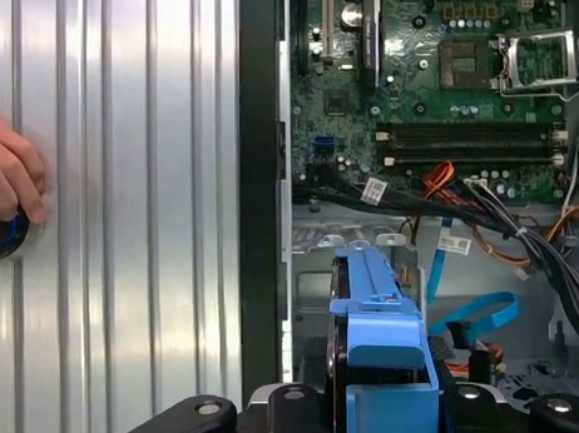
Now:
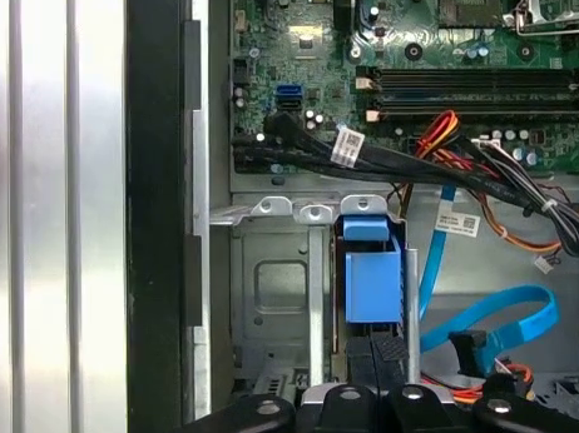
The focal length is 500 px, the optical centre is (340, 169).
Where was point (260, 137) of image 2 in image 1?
[302, 176]
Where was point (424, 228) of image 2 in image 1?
[429, 248]
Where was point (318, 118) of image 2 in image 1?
[347, 162]
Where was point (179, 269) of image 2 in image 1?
[275, 284]
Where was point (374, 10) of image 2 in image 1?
[390, 78]
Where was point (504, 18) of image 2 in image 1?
[490, 82]
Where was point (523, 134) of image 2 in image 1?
[504, 174]
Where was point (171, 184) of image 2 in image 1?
[269, 230]
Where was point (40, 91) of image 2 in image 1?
[125, 138]
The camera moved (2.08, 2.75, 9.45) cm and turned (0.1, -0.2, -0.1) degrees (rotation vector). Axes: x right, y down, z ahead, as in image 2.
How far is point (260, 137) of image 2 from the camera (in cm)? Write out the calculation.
Same point in image 1: (302, 176)
Lens distortion: small
With the camera's turn undone = (302, 176) rotated by (-0.1, 0.2, 0.1) degrees = (304, 177)
Disparity in x = 304 - 260 = 44 px
Pixels from centre = 304 - 340 = -36 px
Depth = (focal length × move right - pixels from centre × move ahead) / disparity = (500 × 2.08 - (-36) × 9.45) / 44 = (1040 - (-340.2)) / 44 = 1380.2 / 44 = 31.4 cm
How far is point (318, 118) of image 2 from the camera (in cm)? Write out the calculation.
Same point in image 1: (347, 162)
Lens distortion: small
With the camera's turn undone = (347, 162) rotated by (-0.1, 0.2, 0.1) degrees = (349, 163)
Disparity in y = 163 - 118 = 45 px
Pixels from centre = 163 - 169 = -6 px
Depth = (focal length × move down - pixels from centre × move ahead) / disparity = (500 × 2.75 - (-6) × 9.45) / 45 = (1375 - (-56.7)) / 45 = 1431.7 / 45 = 31.8 cm
